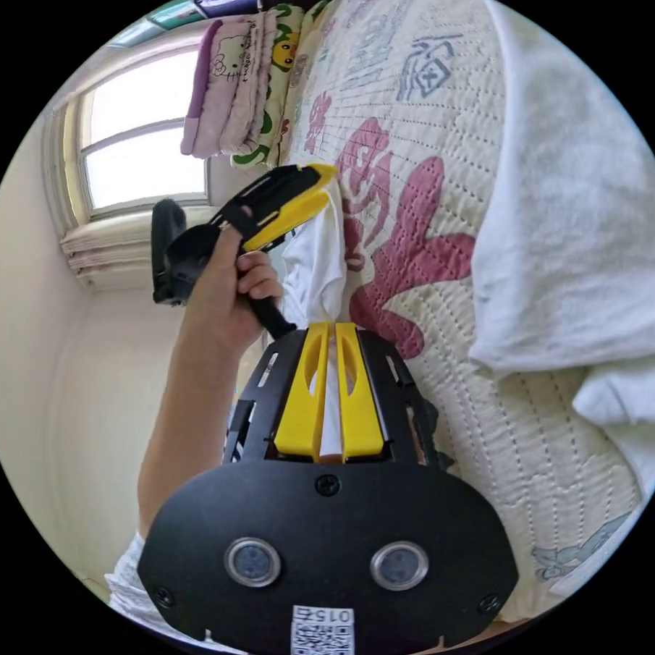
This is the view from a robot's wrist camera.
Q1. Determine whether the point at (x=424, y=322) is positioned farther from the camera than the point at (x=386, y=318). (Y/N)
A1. N

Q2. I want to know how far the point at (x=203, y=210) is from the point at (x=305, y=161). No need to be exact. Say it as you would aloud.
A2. Eighty-three inches

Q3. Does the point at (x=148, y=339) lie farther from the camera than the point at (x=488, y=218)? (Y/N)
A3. Y

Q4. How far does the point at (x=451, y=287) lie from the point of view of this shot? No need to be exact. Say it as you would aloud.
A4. Five inches

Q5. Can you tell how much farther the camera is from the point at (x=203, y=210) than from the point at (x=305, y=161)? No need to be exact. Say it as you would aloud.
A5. Fifty-five inches

